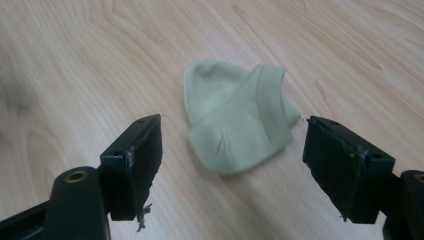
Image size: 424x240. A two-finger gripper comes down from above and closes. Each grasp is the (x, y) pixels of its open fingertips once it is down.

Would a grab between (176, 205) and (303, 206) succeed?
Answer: No

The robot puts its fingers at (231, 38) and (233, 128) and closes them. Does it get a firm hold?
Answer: No

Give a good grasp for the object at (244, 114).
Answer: [[177, 97], [284, 99]]

